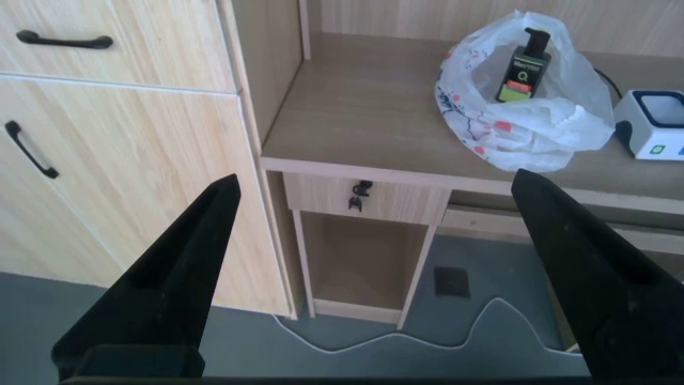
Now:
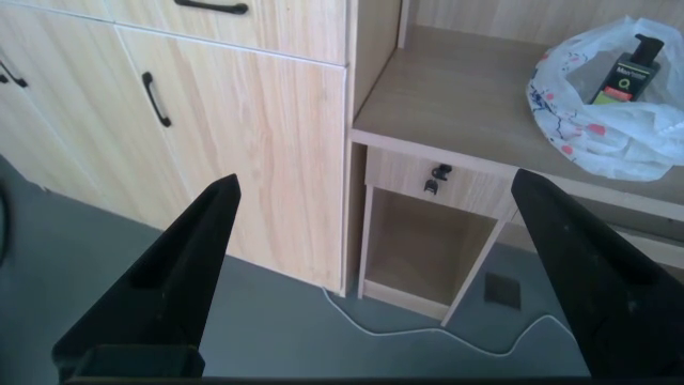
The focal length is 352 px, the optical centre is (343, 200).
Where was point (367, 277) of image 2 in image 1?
[315, 296]
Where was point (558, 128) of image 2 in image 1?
[468, 129]
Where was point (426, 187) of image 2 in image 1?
[351, 205]
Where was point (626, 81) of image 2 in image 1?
[524, 74]
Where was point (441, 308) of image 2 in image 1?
[395, 313]
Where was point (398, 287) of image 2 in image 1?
[348, 300]
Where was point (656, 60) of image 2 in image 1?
[547, 51]
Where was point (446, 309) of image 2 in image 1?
[399, 313]
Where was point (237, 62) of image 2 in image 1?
[117, 101]
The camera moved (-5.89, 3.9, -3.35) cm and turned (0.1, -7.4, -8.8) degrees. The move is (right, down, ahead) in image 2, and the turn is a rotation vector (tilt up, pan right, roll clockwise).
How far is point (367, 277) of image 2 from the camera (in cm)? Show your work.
Match in image 1: (315, 296)
Lens distortion: small
Without the rotation = (315, 296) rotated by (-0.1, 7.4, 8.8) degrees = (346, 294)
Shift in x = 346 - 367 = -21 px
Pixels from centre = 346 - 343 = 3 px
Depth = (focal length · move right - pixels from centre · move ahead) / shift = (352 · (-5.89) - 3 · (-3.35)) / (-21) = (-2073.28 - (-10.05)) / (-21) = -2063.23 / (-21) = 98.2 cm
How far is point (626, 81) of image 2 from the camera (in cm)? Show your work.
Match in image 1: (524, 74)
Lens distortion: small
Without the rotation = (524, 74) rotated by (-0.1, 7.4, 8.8) degrees = (605, 99)
Shift in x = 605 - 626 = -21 px
Pixels from centre = 605 - 343 = 262 px
Depth = (focal length · move right - pixels from centre · move ahead) / shift = (352 · (-5.89) - 262 · (-3.35)) / (-21) = (-2073.28 - (-877.7)) / (-21) = -1195.58 / (-21) = 56.9 cm
